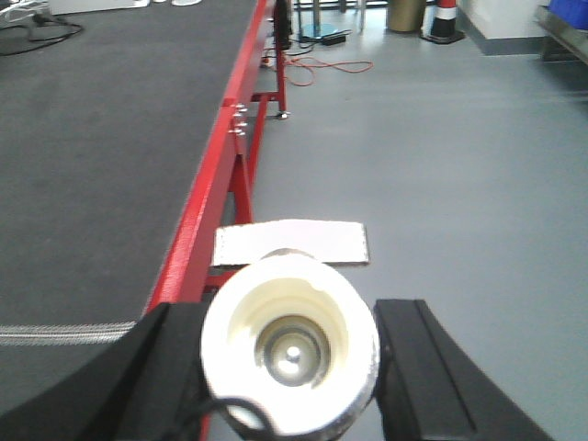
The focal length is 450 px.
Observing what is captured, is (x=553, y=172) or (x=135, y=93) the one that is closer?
(x=135, y=93)

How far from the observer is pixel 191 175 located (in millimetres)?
810

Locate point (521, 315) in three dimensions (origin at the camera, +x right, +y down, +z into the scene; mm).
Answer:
(723, 350, 1388)

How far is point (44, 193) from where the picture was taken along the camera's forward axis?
2.616ft

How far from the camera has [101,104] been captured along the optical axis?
3.496ft

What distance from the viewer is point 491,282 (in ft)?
4.902

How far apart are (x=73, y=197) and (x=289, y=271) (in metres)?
0.754

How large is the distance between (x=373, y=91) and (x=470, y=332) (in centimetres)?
159.7

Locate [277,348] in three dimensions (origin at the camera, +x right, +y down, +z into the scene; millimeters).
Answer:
(-1, 36, 111)

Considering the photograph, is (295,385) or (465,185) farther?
(465,185)

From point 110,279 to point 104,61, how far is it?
0.867 metres

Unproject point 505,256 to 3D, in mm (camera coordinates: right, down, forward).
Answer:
(767, 195, 1573)

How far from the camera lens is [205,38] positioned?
1367mm

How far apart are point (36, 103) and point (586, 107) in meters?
2.444

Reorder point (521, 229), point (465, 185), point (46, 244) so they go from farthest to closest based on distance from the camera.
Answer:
1. point (465, 185)
2. point (521, 229)
3. point (46, 244)

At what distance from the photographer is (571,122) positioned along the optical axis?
220.9cm

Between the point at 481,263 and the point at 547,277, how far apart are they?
7.81 inches

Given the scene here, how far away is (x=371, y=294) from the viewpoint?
1474 mm

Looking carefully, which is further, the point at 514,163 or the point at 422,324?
the point at 514,163

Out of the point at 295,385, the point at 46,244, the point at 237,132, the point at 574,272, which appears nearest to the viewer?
the point at 295,385

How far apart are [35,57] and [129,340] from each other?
1.475 meters

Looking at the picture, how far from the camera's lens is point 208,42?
133.7 cm

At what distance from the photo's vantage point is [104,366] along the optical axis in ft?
0.288
